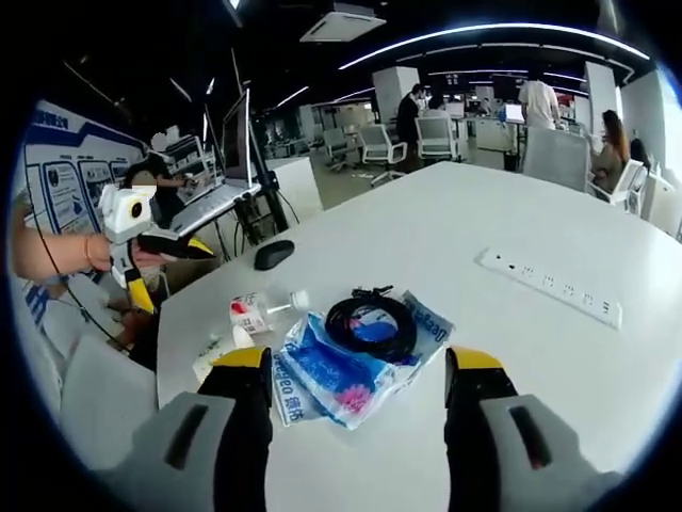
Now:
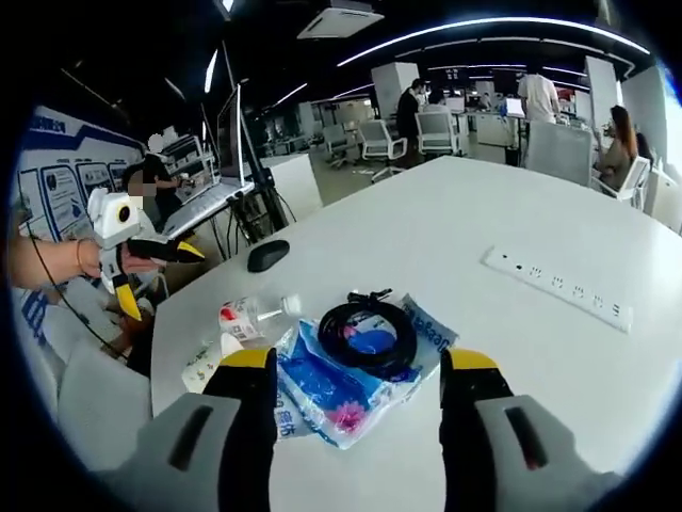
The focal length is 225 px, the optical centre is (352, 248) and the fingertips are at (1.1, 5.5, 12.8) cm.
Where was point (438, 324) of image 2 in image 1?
[436, 316]
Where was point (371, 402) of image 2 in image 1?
[376, 383]
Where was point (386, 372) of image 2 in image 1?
[389, 358]
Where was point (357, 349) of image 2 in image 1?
[362, 338]
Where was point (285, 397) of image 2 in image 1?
[294, 383]
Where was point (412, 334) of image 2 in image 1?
[413, 326]
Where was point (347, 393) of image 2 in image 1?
[354, 377]
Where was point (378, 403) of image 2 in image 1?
[383, 384]
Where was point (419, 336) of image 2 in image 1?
[419, 327]
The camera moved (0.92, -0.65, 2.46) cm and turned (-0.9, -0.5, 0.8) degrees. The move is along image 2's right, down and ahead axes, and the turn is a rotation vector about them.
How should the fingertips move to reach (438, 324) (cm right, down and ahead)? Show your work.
In image 1: (436, 316)
Lens distortion: too large to triangulate
Depth by eye ~ 21.0 cm
Right of the camera ~ 8.9 cm
Down from the camera ~ 7.8 cm
From the fingertips = (right, down, depth) - fingertips = (8.9, 7.8, 21.0) - (1.1, 5.5, 12.8) = (7.8, 2.3, 8.2) cm
Would closing now pinch that exact spot? no
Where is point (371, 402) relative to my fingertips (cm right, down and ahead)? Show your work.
In image 1: (376, 383)
Lens distortion: too large to triangulate
Depth by eye ~ 14.3 cm
Right of the camera ~ 1.5 cm
Down from the camera ~ 11.8 cm
From the fingertips = (right, down, depth) - fingertips = (1.5, 11.8, 14.3) - (1.1, 5.5, 12.8) = (0.4, 6.3, 1.5) cm
Would closing now pinch that exact spot? no
